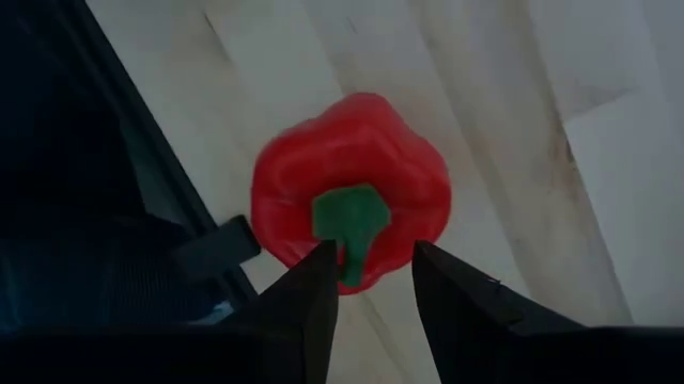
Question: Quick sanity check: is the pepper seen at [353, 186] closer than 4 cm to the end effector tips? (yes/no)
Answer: Yes.

